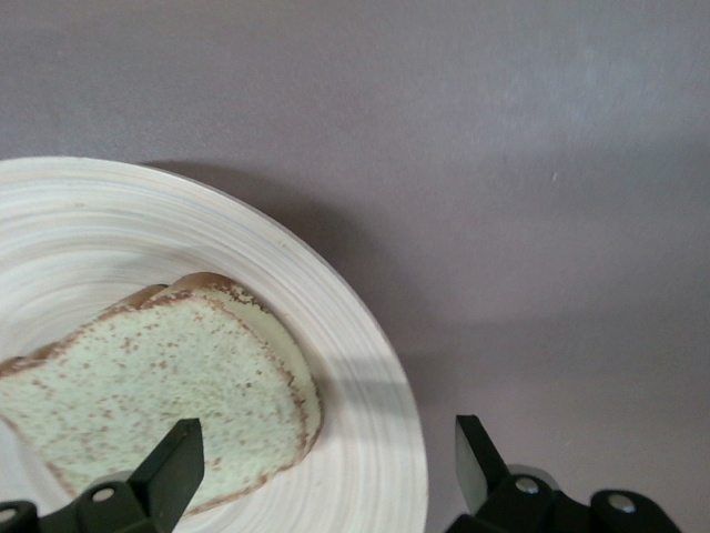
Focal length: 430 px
Is 150 mm more than the distance from the fingertips to the bread slice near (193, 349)? (Y/N)
Y
